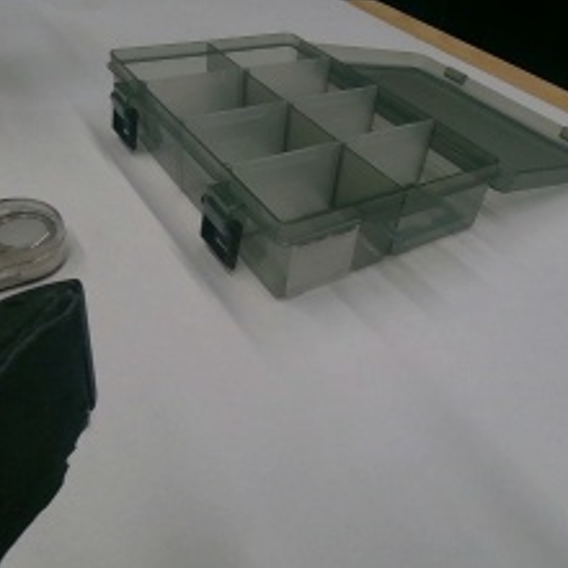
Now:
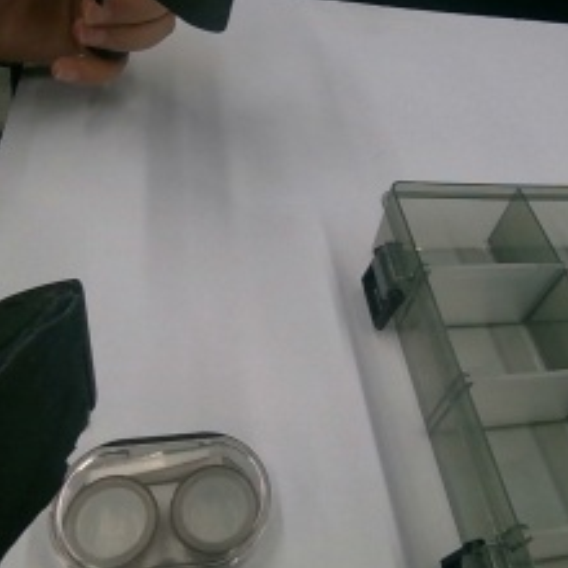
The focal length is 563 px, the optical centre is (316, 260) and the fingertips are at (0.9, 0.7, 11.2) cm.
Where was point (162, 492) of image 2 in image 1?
out of view
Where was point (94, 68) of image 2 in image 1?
out of view
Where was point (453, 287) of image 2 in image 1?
[171, 89]
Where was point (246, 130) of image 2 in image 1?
out of view
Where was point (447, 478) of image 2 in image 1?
[196, 198]
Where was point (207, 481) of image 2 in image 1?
[11, 222]
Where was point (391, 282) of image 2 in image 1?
[125, 103]
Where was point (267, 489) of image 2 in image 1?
[57, 216]
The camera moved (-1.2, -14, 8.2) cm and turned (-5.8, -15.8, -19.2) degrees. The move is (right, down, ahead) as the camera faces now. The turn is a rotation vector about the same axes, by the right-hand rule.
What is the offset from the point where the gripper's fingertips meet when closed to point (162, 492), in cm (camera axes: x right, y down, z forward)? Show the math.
In image 1: out of view, so can't triangulate
Depth ≈ 17.2 cm
Right of the camera = (x - centre x) * depth / focal length = (162 - 316) * 17.2 / 563 = -4.7 cm
Down from the camera = (y - centre y) * depth / focal length = (492 - 260) * 17.2 / 563 = 7.1 cm
Offset = (right, down, depth) - fingertips = (-4.7, 7.1, 17.2) - (0.9, 0.7, 11.2) = (-5.6, 6.4, 6.0) cm
Between the fingers? no
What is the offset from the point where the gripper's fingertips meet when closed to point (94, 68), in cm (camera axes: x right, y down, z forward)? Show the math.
In image 1: out of view, so can't triangulate
Depth ≈ 28.4 cm
Right of the camera ≈ -11.3 cm
Down from the camera ≈ -9.8 cm
Offset = (right, down, depth) - fingertips = (-11.3, -9.8, 28.4) - (0.9, 0.7, 11.2) = (-12.2, -10.5, 17.2) cm
Between the fingers? no
